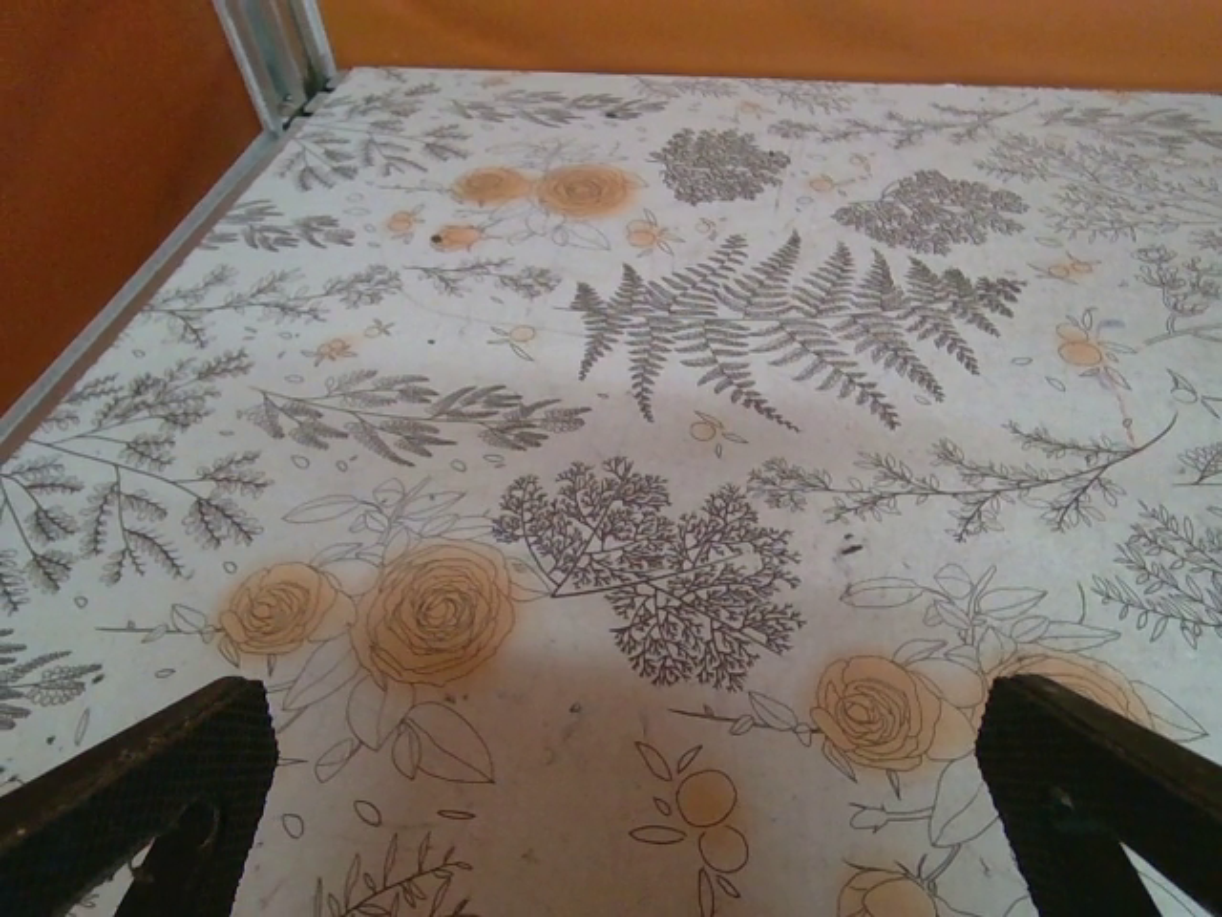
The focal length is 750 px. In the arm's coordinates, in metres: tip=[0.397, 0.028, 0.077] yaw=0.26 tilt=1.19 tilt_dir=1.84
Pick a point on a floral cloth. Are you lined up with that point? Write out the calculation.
Floral cloth: pixel (726, 344)
Going straight down, the gripper lands at: (634, 855)
Gap right in the image ≈ 0.032 m
Gap up in the image ≈ 0.150 m
Image right, in the arm's axes = (cos(yaw), sin(yaw)) = (cos(0.26), sin(0.26)) = (0.966, 0.257)
Image up, in the arm's axes = (-sin(yaw), cos(yaw)) = (-0.257, 0.966)
Move = gap right × image right + gap up × image up = 0.032 × (0.966, 0.257) + 0.150 × (-0.257, 0.966) = (-0.008, 0.153) m
Goal = tip + move = (0.397, 0.028) + (-0.008, 0.153) = (0.389, 0.181) m
Distance to move = √((-0.008)² + 0.153²) = 0.153 m
Lined up (within 0.02 m)? 0.153 ≥ 0.02, so no
